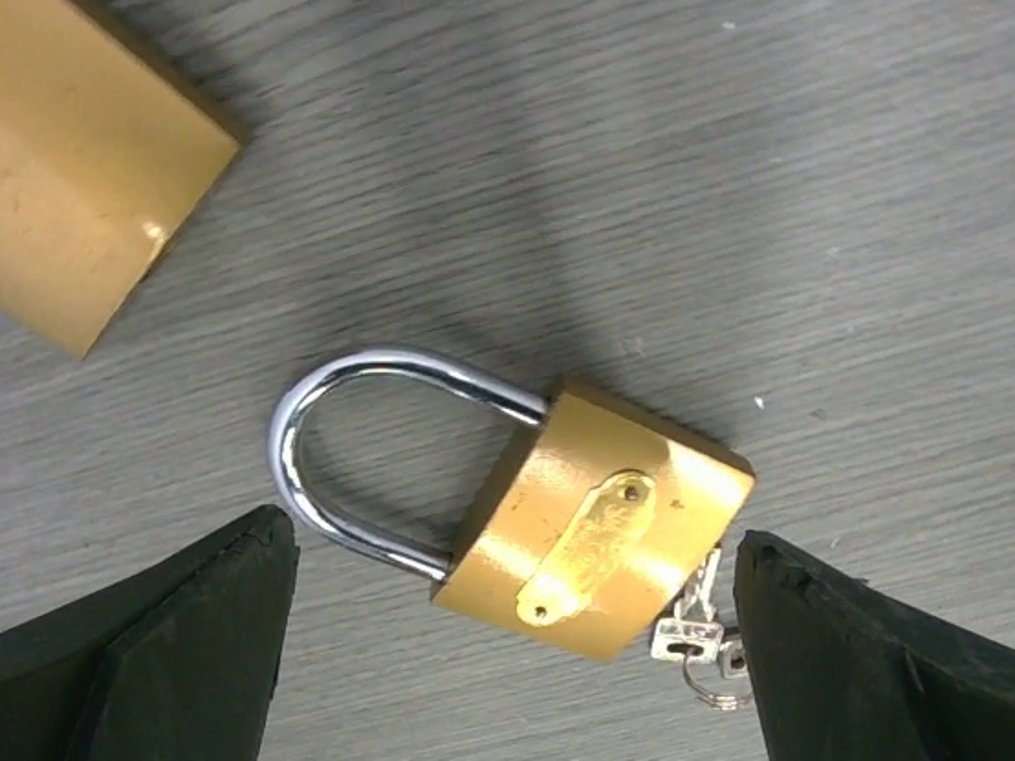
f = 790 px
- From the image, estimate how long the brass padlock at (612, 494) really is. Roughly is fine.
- It comes to about 10 cm.
